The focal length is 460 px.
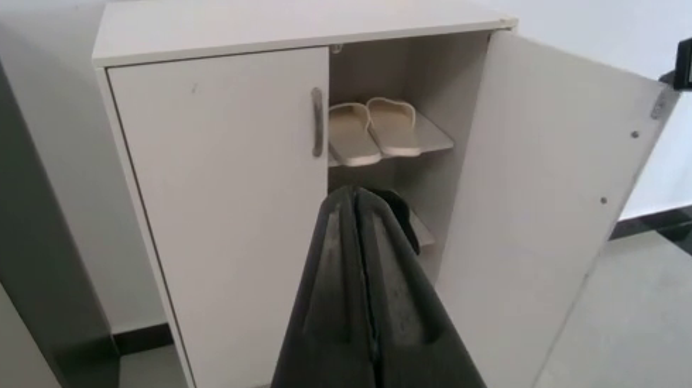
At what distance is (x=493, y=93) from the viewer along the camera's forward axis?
0.63 meters

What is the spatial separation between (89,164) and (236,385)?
1.460ft

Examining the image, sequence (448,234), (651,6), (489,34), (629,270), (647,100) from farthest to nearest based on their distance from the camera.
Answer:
(629,270) > (651,6) > (448,234) > (489,34) > (647,100)

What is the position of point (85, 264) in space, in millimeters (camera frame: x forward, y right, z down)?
(848, -488, 131)

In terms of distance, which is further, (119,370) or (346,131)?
(119,370)

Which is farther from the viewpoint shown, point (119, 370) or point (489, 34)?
point (119, 370)

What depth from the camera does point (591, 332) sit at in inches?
42.92

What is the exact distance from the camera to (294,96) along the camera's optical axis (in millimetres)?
527

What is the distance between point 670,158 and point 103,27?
4.411 feet

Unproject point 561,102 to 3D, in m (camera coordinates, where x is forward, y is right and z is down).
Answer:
(0.541, 0.234, -0.100)

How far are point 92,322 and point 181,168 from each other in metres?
0.49

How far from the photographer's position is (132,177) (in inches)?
20.02

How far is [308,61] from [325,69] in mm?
22

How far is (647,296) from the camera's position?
1.19m

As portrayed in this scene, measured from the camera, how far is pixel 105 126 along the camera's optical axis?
72.6 centimetres

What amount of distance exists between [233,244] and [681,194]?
1.34 m

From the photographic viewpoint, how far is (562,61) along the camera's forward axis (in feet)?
1.73

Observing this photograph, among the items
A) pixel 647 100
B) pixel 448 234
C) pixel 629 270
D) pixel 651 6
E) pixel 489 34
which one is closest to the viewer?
pixel 647 100

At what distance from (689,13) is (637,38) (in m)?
0.12

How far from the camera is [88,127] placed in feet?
2.37

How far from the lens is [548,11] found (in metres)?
0.91

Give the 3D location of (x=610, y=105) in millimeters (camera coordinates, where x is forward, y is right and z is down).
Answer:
(493, 261, -87)
